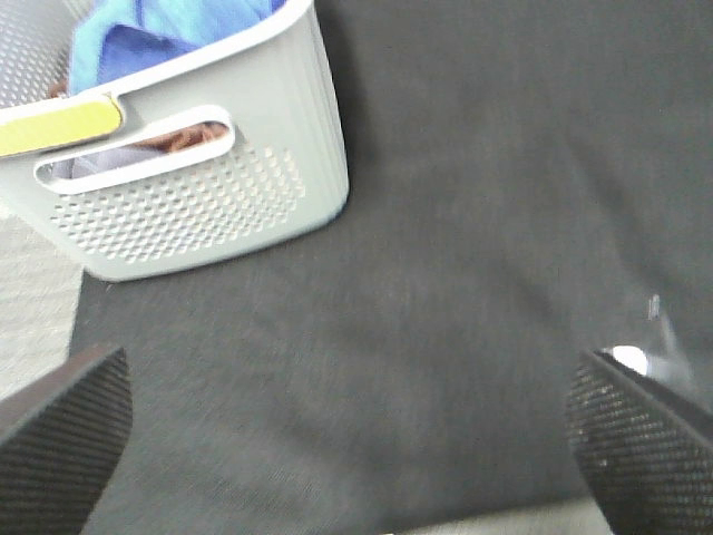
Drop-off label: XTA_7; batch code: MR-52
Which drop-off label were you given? XTA_7
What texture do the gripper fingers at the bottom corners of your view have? Fine parallel ridges
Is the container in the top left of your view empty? No, there are fabrics in it.
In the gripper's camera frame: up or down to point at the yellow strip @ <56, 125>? Up.
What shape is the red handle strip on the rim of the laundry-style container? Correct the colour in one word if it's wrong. Yellow
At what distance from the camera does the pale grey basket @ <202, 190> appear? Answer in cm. Roughly 37.8 cm.
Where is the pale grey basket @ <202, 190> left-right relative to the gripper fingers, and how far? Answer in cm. Left 10.1 cm.
